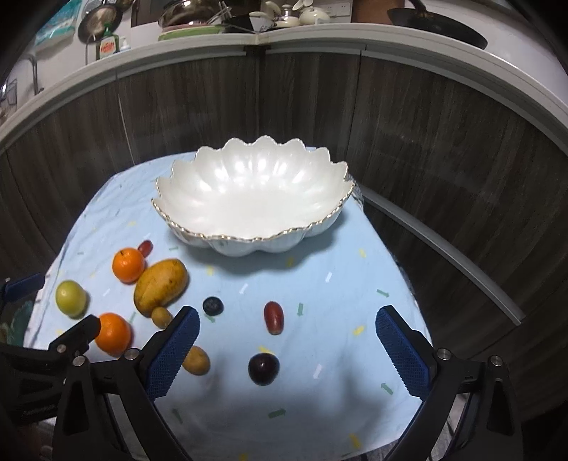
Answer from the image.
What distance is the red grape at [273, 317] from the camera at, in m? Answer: I'd estimate 0.198 meters.
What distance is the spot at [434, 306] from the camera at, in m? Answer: I'd estimate 0.450 meters.
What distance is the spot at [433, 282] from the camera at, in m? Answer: I'd estimate 0.431 meters.
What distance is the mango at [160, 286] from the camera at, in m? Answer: I'd estimate 0.197 meters.
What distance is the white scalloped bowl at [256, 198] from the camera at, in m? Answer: I'd estimate 0.347 meters.
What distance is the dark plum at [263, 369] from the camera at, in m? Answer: I'd estimate 0.155 meters.
